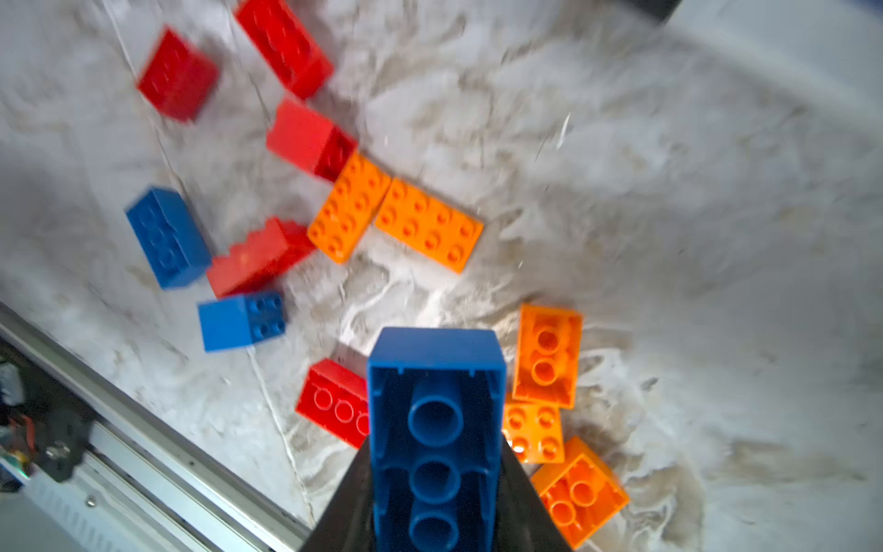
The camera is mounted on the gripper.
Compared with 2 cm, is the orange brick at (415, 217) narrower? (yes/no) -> no
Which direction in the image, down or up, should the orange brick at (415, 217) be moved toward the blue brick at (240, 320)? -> down
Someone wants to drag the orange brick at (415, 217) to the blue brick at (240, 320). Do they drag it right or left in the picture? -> left
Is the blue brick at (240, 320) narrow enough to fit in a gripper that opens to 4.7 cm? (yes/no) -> yes
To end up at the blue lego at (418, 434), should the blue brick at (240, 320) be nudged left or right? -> right
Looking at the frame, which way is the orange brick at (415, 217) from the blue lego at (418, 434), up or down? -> up
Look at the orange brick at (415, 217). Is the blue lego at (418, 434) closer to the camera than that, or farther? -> closer
